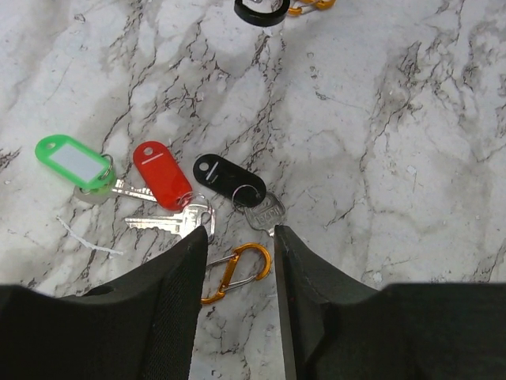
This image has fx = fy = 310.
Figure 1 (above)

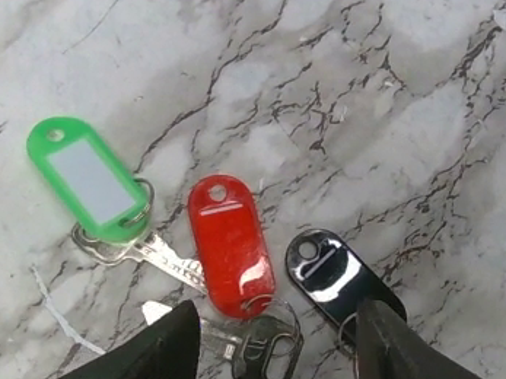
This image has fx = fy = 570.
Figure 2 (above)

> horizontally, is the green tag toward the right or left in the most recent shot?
left
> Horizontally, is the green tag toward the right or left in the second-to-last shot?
left
